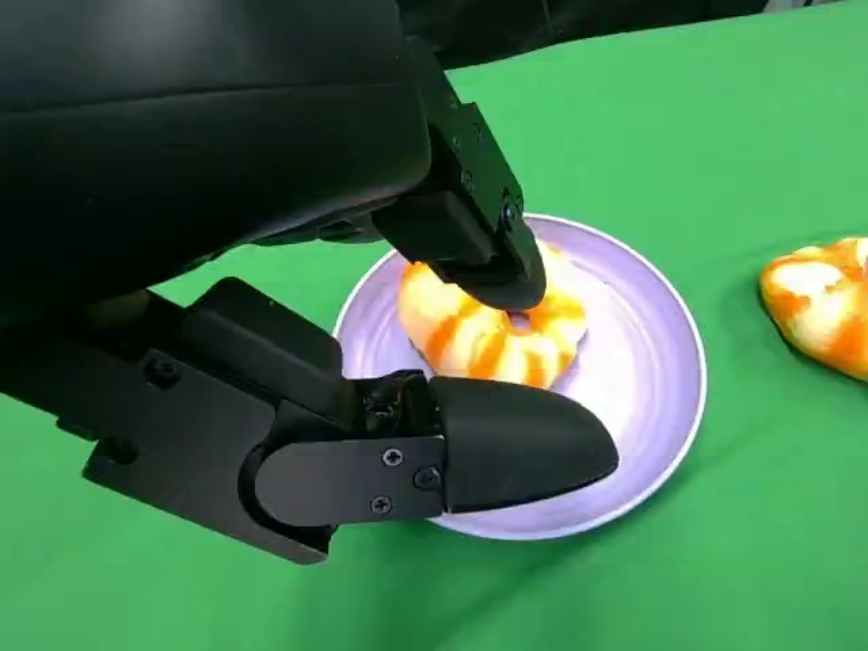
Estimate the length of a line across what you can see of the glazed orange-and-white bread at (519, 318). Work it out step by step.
Actual size ≈ 9.3 cm
Edges: (410, 338), (582, 307)
Size in the image = √((582 − 410)² + (338 − 307)²) = 175 px
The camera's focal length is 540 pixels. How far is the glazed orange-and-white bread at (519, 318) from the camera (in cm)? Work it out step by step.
Depth = focal length × actual size ÷ size in the image = 540 × 9.3 ÷ 175 = 28.7 cm
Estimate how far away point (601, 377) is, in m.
0.299
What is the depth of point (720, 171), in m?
0.384
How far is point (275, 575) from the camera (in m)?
0.259
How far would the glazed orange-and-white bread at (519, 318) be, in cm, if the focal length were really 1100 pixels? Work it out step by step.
Depth = focal length × actual size ÷ size in the image = 1100 × 9.3 ÷ 175 = 58.5 cm
